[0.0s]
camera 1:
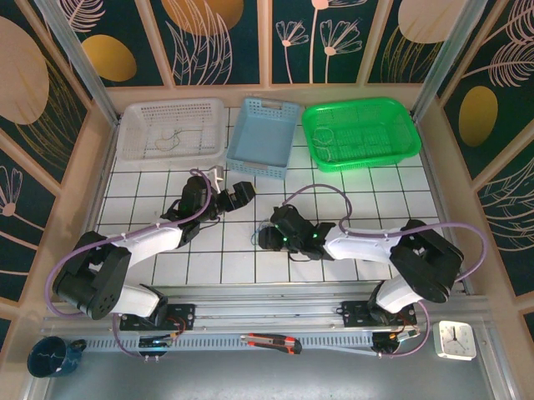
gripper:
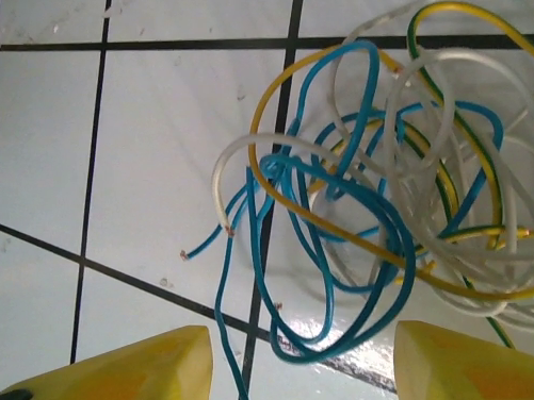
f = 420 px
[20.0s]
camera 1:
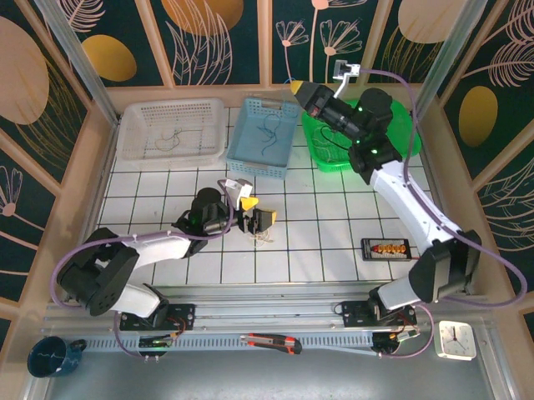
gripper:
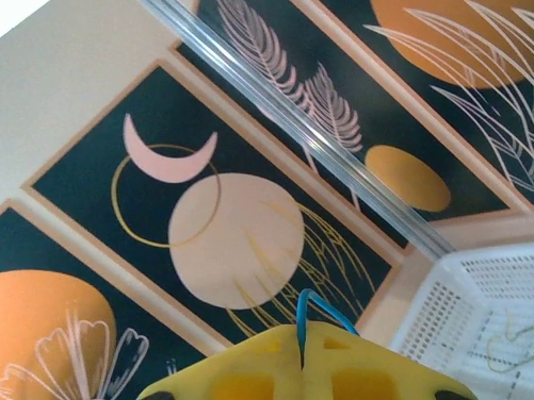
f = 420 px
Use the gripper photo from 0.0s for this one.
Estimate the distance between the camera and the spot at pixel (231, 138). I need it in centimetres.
~15.4 cm.
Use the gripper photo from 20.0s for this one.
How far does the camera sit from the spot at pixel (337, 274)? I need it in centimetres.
~82.5 cm.
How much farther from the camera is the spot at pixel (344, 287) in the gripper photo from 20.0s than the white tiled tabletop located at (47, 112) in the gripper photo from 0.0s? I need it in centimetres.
60.6 cm.
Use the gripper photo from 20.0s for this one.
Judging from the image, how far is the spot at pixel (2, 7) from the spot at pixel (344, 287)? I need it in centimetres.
~218.9 cm.
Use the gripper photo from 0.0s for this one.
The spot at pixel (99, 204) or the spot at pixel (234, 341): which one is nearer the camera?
The spot at pixel (234, 341).
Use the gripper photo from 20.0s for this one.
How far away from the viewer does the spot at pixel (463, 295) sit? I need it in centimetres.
~70.8 cm.
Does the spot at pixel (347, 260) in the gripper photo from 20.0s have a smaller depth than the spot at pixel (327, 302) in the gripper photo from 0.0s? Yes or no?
No.
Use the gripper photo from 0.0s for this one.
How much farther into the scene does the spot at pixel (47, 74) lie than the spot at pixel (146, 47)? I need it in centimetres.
~4.0 cm.
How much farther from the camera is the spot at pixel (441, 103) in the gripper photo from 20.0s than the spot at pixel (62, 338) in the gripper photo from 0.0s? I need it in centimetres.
34.4 cm.
